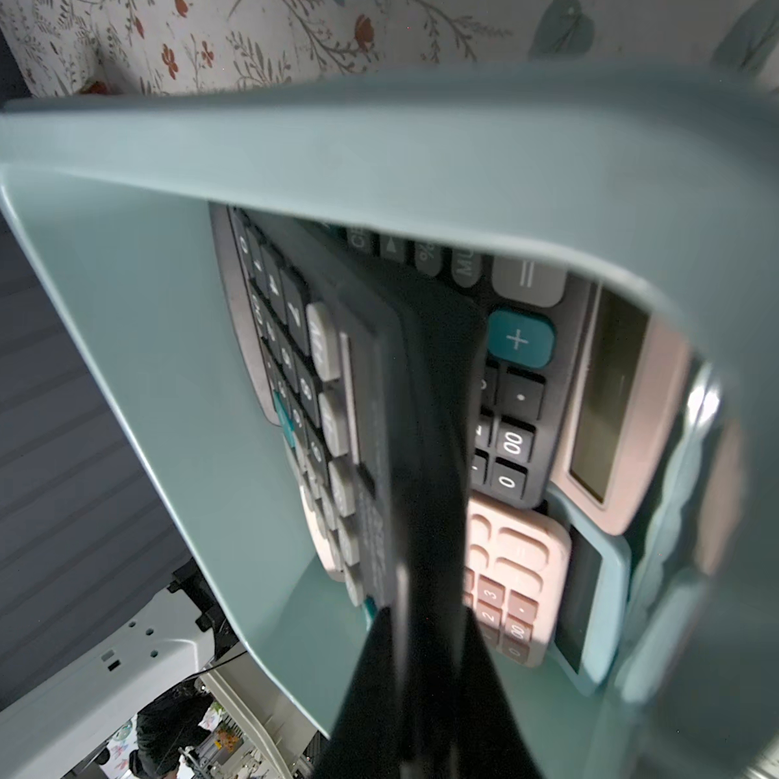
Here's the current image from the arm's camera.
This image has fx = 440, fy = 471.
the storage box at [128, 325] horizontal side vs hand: left
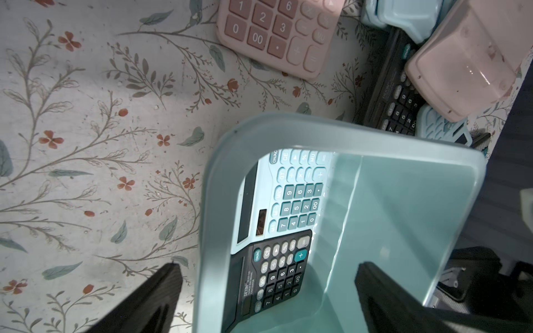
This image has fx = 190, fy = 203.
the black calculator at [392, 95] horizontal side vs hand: right
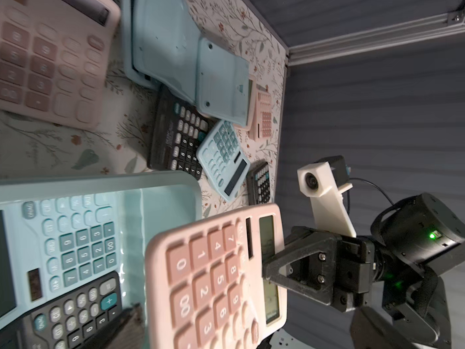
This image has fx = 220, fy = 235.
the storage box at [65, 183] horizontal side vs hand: left
